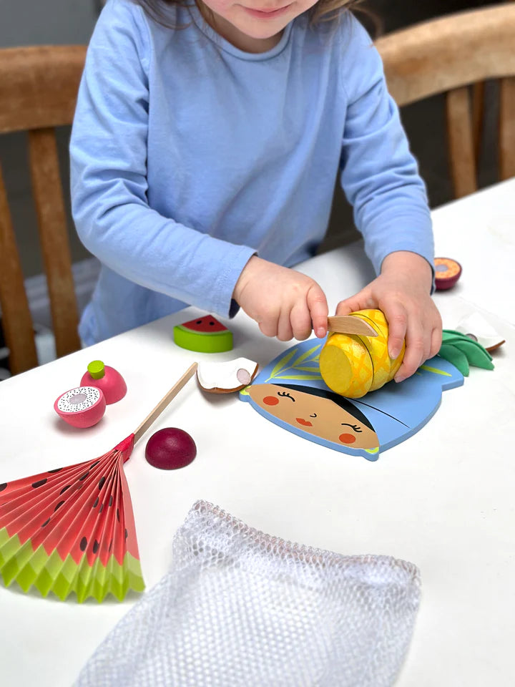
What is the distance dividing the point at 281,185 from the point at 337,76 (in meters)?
0.14

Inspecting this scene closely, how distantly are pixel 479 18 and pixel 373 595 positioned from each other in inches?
34.4

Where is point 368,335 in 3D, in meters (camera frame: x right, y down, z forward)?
(0.09, -0.01, 0.54)

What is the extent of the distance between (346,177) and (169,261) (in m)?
0.30

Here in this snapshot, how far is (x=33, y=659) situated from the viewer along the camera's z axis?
36cm

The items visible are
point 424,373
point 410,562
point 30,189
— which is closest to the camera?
point 410,562

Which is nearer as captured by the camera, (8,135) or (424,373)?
(424,373)

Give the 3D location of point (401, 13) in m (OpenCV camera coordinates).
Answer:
(0.52, -1.20, 2.49)

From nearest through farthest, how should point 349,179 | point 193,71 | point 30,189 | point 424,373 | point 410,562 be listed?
point 410,562
point 424,373
point 193,71
point 349,179
point 30,189

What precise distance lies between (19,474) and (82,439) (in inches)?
2.0

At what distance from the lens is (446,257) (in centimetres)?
77

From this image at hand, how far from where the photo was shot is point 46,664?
0.36 meters

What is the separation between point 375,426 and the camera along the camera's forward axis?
1.72 feet

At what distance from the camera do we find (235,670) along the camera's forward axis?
35 cm

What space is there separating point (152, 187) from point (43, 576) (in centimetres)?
46

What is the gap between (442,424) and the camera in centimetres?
54

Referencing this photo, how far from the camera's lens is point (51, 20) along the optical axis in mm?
1800

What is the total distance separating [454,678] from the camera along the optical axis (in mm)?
364

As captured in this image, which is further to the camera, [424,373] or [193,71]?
[193,71]

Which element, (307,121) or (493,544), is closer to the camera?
(493,544)

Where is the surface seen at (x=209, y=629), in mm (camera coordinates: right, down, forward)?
(-26, 156, 373)

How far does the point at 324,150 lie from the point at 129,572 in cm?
58

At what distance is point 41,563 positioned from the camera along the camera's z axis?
0.41 metres
